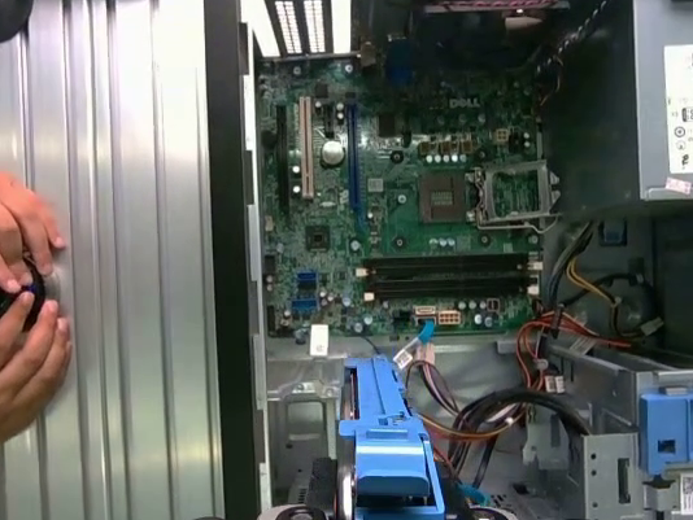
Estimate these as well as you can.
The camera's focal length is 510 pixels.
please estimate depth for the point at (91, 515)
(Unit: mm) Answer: 465 mm.
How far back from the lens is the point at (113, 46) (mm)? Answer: 474 mm.
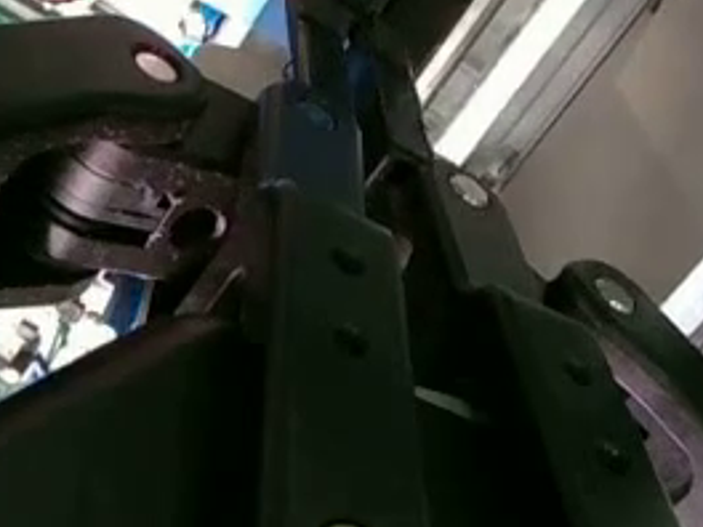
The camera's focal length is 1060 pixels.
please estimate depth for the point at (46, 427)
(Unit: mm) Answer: 75 mm.
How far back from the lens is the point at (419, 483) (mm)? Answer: 77 mm.
